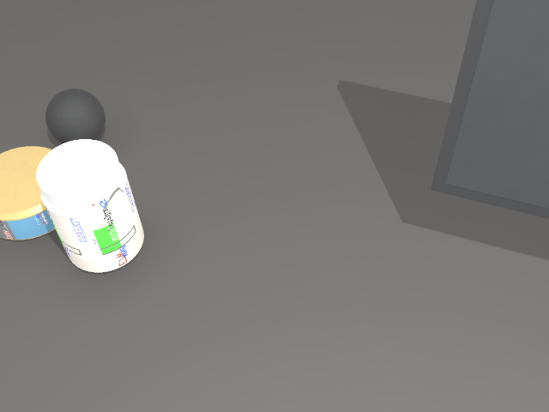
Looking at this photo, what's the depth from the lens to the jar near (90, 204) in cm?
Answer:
45.7
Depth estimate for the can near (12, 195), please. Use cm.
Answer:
53.2
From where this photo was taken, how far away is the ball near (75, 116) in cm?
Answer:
57.7
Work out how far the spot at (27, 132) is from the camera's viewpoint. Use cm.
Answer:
63.1
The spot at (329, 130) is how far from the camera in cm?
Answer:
62.2
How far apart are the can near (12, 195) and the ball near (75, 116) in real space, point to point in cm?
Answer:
9.3
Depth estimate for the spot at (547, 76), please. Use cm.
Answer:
36.7
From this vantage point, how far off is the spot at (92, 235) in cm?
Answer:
47.8
